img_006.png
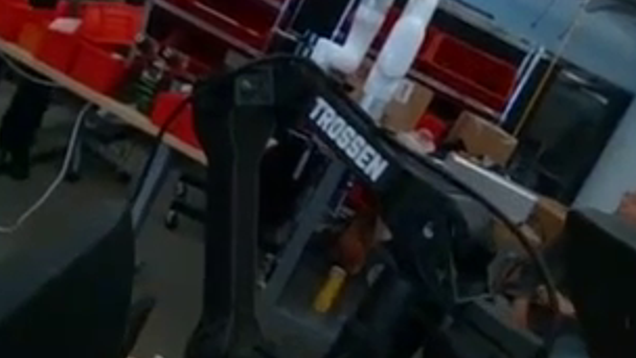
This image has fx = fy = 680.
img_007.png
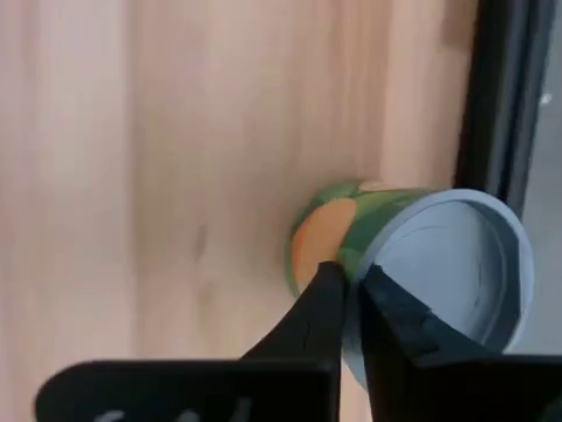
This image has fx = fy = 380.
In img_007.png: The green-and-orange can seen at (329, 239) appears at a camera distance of 0.1 metres.
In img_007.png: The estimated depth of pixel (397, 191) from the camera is 0.1 metres.
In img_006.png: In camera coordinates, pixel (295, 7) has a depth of 4.3 metres.
